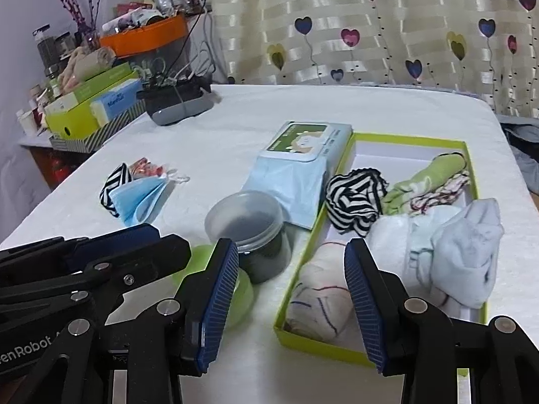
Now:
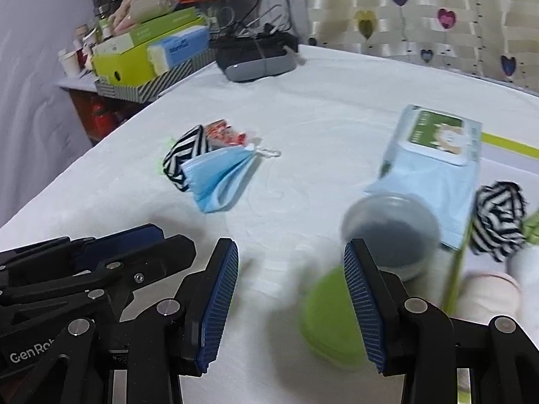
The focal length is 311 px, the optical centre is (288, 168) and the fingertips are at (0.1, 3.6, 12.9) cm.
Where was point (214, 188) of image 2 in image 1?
[134, 210]
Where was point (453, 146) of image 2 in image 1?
[305, 147]
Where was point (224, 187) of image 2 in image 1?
[144, 209]
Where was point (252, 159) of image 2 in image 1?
[164, 185]
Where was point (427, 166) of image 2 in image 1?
[280, 167]
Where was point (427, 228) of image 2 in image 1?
[269, 213]
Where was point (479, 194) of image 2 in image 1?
[331, 182]
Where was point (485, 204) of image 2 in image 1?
[338, 189]
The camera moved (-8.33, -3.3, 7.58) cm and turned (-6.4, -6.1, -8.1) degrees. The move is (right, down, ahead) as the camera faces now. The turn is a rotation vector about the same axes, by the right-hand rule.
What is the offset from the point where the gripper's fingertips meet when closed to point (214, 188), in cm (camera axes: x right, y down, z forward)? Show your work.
Match in image 1: (134, 210)
Lens distortion: too large to triangulate
Depth ≈ 29.9 cm
Right of the camera = (x − centre x) × depth / focal length = (214 − 288) × 29.9 / 311 = -7.1 cm
Down from the camera = (y − centre y) × depth / focal length = (188 − 168) × 29.9 / 311 = 1.9 cm
From the fingertips = (right, down, depth) − fingertips = (-7.1, 1.9, 29.9) − (0.1, 3.6, 12.9) = (-7.2, -1.7, 17.0) cm
If I closed now, would that point be between the fingertips? no
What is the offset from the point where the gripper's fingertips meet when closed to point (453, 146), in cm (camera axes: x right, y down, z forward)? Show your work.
Match in image 1: (305, 147)
Lens distortion: too large to triangulate
Depth ≈ 23.7 cm
Right of the camera ≈ 14.0 cm
Down from the camera ≈ -1.9 cm
From the fingertips = (right, down, depth) − fingertips = (14.0, -1.9, 23.7) − (0.1, 3.6, 12.9) = (13.9, -5.5, 10.8) cm
If I closed now, would that point be between the fingertips? no
